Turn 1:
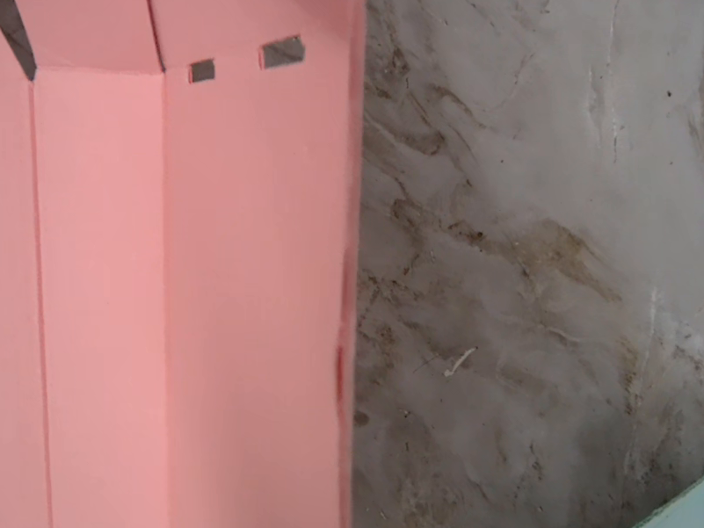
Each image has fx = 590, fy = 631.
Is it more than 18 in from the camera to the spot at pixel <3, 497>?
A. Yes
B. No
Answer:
B
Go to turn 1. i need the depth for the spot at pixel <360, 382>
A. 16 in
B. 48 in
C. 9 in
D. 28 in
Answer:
C
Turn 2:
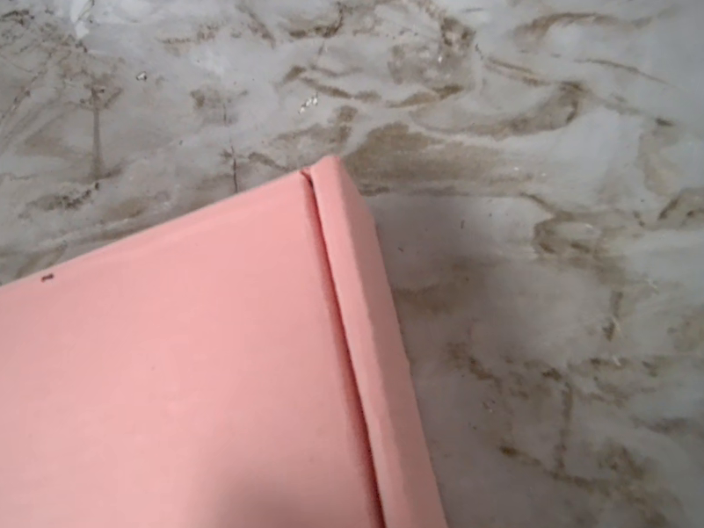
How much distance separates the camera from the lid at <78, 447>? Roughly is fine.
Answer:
5 in
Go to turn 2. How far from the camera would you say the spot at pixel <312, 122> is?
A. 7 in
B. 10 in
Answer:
A
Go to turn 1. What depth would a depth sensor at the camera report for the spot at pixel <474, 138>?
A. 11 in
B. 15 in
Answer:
A
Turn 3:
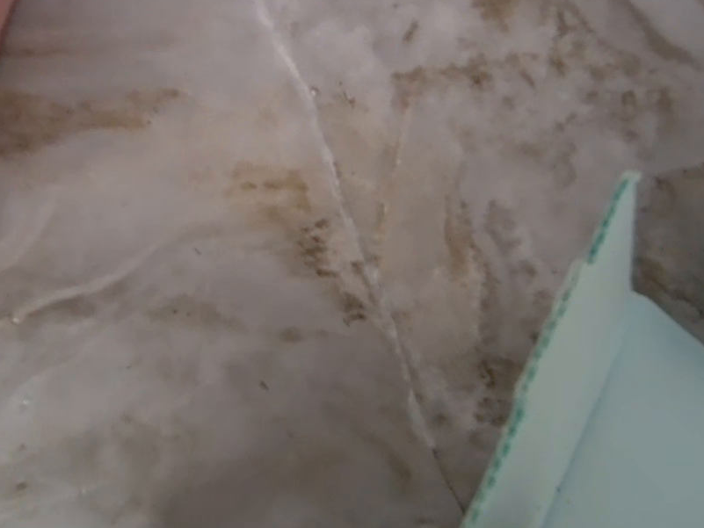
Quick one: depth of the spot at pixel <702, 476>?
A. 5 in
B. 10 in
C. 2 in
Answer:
A
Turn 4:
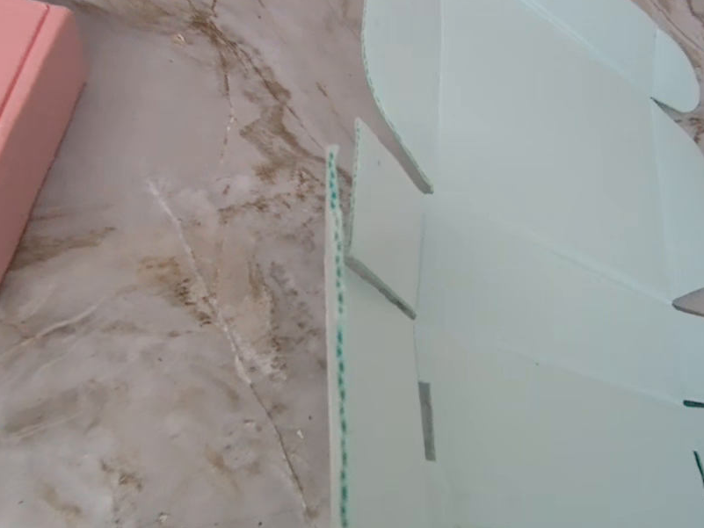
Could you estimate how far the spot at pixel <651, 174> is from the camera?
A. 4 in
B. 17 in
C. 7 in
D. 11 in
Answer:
D
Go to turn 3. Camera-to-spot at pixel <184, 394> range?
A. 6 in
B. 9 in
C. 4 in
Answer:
C
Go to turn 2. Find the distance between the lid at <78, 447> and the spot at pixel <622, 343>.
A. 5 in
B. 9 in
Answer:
A
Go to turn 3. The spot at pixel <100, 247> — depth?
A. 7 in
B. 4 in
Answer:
B
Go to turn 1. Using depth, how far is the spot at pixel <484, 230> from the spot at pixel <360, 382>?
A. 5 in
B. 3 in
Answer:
B
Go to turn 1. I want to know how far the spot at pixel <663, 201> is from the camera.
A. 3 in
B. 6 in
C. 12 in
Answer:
C
